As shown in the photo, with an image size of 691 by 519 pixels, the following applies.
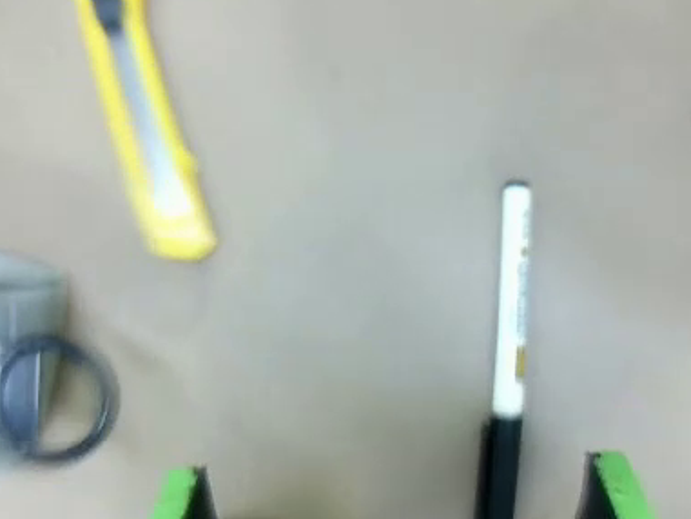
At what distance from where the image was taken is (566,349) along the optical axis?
0.817 feet

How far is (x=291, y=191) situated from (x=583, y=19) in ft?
0.490

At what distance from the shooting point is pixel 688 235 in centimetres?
25.6

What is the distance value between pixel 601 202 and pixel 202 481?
197 mm

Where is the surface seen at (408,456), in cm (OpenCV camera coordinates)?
(2.4, 7.5, 24.4)

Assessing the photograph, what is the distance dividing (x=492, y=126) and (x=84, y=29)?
0.177 metres

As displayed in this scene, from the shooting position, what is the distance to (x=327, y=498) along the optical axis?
0.794 feet

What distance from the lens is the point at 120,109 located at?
25.2 cm

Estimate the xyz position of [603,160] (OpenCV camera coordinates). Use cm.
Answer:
(10.6, -4.2, 25.9)

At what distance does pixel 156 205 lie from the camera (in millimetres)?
248

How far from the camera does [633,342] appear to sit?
250 mm

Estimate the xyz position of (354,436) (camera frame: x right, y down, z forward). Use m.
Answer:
(0.003, 0.067, 0.244)

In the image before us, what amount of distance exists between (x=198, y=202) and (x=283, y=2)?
9.2cm

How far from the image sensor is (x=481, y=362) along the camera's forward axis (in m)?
0.248

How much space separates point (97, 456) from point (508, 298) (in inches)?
6.80

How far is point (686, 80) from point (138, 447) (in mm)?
282

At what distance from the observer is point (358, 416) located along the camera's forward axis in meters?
0.245

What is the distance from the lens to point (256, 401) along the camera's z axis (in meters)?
0.245
